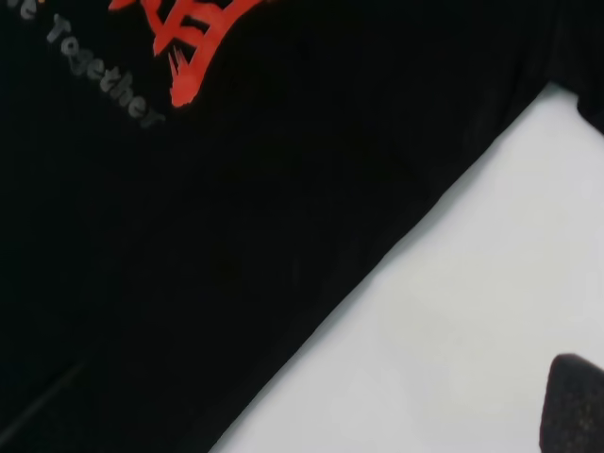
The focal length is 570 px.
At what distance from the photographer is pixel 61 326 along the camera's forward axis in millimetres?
276

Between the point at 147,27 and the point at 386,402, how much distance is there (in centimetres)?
19.7

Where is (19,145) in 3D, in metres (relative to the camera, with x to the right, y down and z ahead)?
(-0.133, -0.038, 0.270)

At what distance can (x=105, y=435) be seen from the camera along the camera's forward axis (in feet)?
0.92

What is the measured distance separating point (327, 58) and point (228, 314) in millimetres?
121

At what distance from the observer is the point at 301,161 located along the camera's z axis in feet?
0.83

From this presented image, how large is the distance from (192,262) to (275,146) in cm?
6.5

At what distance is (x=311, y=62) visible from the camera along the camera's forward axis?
0.811 ft

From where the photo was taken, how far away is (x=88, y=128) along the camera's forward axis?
26.5 cm

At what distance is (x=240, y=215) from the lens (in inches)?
10.18

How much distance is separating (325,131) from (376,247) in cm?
5.5

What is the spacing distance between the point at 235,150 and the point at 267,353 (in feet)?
0.30

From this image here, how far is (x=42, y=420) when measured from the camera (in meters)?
0.28

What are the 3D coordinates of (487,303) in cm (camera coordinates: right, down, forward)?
(7.8, 3.2, 24.7)

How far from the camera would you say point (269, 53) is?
0.25 meters

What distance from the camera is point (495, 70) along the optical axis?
0.780 feet

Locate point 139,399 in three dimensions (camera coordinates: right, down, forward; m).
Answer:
(-0.078, 0.081, 0.274)

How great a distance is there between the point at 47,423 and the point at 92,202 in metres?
0.11
